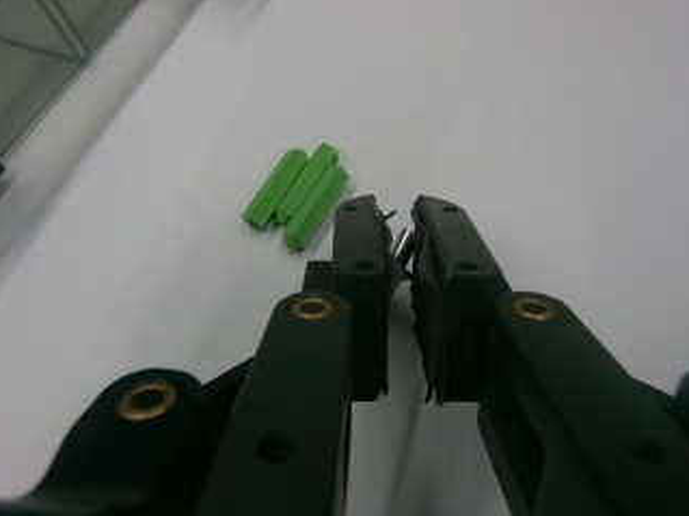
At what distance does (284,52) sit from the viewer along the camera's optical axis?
15.4 centimetres

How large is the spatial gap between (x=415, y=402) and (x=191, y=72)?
0.405 feet

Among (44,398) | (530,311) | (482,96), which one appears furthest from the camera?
(482,96)

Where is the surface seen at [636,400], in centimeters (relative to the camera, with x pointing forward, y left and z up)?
(5.5, -3.5, -1.7)

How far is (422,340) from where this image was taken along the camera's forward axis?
3.77 inches

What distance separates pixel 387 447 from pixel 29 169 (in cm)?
12.8

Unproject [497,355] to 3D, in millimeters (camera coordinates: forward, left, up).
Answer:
(73, -24, -15)

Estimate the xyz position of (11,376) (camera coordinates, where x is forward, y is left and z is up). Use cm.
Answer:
(11.4, 7.8, -2.8)

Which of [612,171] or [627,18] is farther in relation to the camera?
[627,18]

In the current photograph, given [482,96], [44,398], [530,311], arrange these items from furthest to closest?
[482,96] > [44,398] > [530,311]

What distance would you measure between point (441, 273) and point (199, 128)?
9.4 cm

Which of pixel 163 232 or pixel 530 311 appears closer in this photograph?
pixel 530 311

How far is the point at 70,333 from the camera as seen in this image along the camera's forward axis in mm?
117

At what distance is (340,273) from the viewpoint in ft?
0.265

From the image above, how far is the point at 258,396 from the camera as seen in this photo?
58 mm

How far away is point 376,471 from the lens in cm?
9.8

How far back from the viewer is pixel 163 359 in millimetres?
112

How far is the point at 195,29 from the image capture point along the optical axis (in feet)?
0.533

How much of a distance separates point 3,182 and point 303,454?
0.137 metres

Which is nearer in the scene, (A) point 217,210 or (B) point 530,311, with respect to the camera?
(B) point 530,311

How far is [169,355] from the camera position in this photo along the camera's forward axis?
113mm

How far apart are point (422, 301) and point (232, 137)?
0.263 feet
